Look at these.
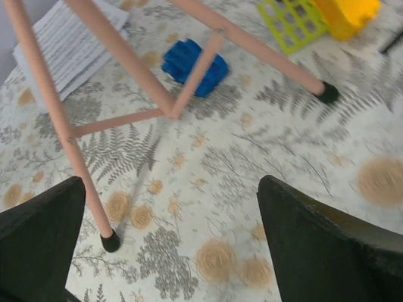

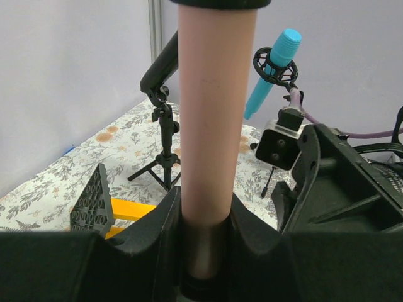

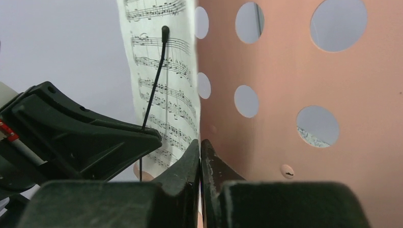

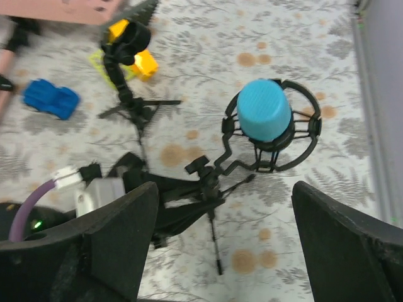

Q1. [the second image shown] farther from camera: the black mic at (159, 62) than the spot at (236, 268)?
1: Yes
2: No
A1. 1

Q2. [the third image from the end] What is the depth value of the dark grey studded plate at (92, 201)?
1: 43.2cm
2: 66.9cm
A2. 1

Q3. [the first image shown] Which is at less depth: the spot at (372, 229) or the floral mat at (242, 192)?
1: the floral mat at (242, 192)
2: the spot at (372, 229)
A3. 2

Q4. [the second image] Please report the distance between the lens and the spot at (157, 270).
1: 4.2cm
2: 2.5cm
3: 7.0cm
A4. 3

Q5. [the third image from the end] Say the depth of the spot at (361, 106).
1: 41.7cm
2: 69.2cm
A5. 2

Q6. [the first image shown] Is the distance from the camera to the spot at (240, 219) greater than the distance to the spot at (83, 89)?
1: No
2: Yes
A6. 1

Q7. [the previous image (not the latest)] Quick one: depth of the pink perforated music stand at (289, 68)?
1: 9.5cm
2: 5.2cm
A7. 1

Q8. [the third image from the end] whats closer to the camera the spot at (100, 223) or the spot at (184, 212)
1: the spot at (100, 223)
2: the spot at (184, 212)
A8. 2

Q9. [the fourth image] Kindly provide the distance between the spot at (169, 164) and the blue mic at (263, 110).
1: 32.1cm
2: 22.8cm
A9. 1

